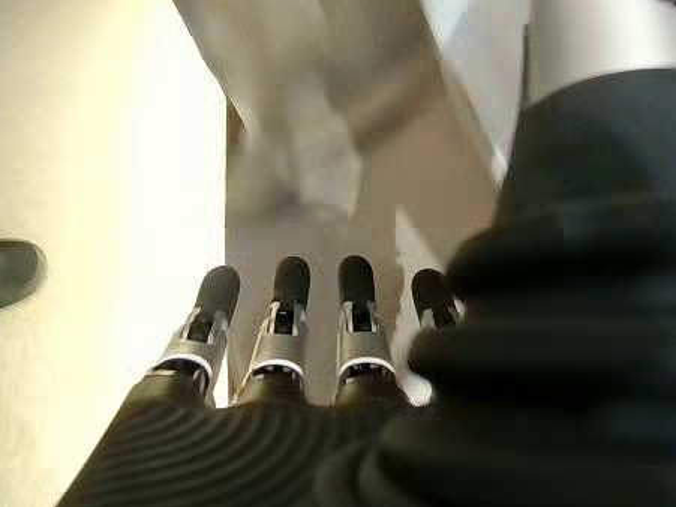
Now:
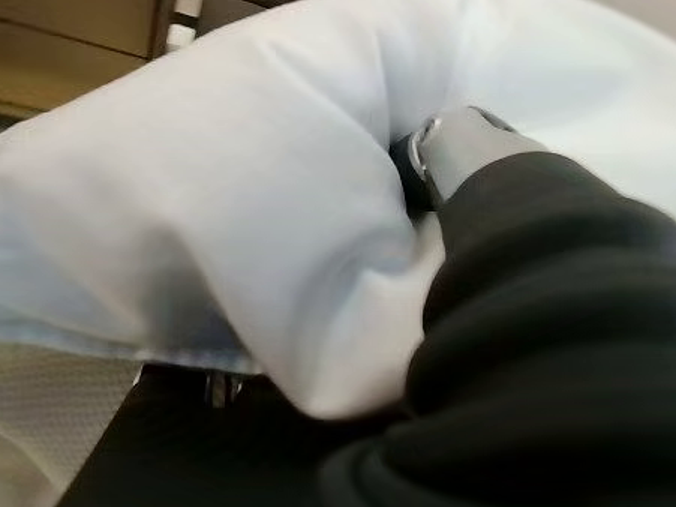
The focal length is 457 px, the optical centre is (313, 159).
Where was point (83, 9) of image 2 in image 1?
out of view
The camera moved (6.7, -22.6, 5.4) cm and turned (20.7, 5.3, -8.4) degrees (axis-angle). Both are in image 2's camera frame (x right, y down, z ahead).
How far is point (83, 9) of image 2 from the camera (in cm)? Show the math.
Match in image 1: out of view, so can't triangulate
Depth by eye ≈ 53.9 cm
